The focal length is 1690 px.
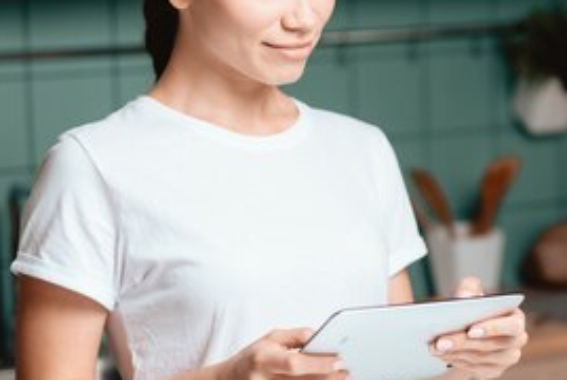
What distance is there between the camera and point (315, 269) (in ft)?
5.93

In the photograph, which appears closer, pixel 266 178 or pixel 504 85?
pixel 266 178

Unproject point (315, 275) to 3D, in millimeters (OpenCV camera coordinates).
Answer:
(34, 91, 1808)

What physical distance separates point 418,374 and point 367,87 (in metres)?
1.66

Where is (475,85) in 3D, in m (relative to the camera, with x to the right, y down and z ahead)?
(0.38, -0.21, 3.32)

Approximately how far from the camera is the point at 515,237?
340cm

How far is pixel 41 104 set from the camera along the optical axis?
2.92 m

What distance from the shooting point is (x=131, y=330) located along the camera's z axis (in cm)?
182

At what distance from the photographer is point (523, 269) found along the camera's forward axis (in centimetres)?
337

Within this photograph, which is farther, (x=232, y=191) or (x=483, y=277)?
(x=483, y=277)

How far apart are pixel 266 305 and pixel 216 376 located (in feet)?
0.69

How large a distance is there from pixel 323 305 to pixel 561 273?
155 cm

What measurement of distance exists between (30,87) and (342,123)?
3.55ft

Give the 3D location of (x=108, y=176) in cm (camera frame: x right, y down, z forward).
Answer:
(-18, -1, 177)

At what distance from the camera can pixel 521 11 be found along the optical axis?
3.36 m

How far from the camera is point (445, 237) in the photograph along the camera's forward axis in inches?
124

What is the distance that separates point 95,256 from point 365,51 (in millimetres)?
1529

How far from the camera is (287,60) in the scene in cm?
175

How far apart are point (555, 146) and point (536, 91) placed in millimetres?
162

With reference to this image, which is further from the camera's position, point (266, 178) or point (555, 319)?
point (555, 319)

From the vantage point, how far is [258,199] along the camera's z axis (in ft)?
5.94
